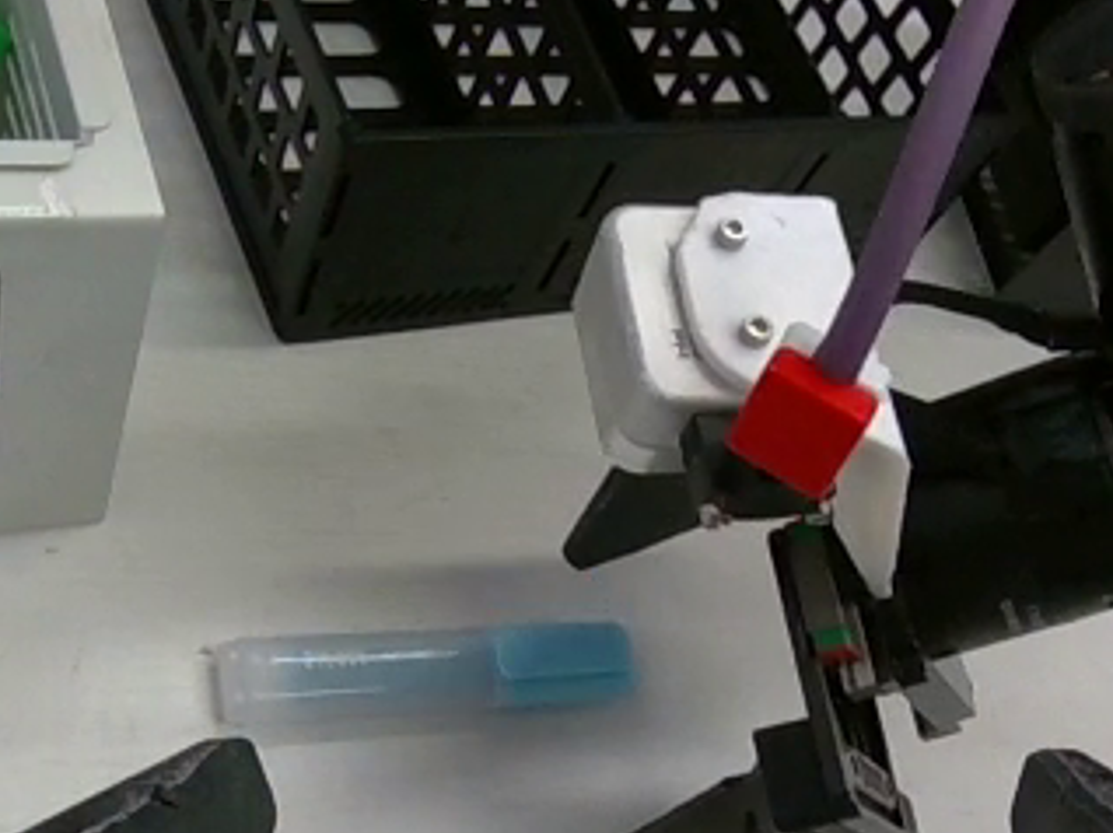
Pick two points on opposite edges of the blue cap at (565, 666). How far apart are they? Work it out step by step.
Actual span ≈ 4.1 cm
Edge pixels: (495, 666), (631, 666)
Span in pixels = 631 - 495 = 136 px
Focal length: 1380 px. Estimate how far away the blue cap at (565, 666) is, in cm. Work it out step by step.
Depth = focal length × actual span / span in pixels = 1380 × 4.1 / 136 = 41.6 cm
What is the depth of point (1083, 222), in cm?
25.6
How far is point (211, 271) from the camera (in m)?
0.415
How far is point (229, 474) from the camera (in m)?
0.388
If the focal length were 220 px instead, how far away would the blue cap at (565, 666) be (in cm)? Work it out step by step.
Depth = focal length × actual span / span in pixels = 220 × 4.1 / 136 = 6.6 cm
